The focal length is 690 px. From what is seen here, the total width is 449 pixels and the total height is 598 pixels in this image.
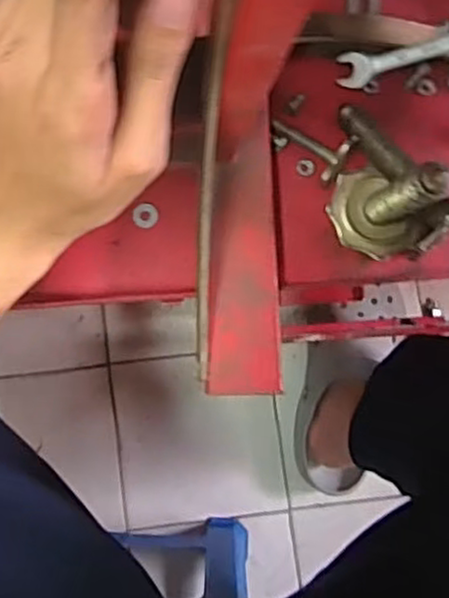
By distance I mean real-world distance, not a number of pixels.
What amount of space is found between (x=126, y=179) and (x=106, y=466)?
0.716 metres

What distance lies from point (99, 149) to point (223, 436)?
28.30 inches

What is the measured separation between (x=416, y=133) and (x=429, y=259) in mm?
78

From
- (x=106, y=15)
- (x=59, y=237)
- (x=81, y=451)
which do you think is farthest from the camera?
(x=81, y=451)

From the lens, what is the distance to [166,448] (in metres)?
0.886

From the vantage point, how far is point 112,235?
0.401m

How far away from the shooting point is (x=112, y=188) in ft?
0.739

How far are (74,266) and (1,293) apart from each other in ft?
0.440

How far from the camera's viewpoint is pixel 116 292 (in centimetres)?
40.5

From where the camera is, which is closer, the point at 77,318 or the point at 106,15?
the point at 106,15

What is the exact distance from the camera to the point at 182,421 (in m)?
0.887

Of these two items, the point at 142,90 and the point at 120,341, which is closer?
the point at 142,90

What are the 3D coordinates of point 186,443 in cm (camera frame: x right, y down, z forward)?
(-5.2, 17.6, 88.9)

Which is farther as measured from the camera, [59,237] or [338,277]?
[338,277]

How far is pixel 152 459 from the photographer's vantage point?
887mm

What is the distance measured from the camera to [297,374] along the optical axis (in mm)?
898

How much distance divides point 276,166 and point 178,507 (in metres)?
0.589

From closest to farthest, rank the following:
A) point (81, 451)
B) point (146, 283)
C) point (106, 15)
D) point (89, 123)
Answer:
point (106, 15), point (89, 123), point (146, 283), point (81, 451)

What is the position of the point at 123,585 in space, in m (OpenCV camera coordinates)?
(-0.069, 0.184, 0.470)

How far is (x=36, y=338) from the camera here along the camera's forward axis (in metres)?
0.876

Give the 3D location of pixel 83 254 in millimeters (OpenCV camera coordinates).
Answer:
(-84, -27, 398)

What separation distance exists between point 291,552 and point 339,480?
11.4cm

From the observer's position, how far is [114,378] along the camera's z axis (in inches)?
35.00
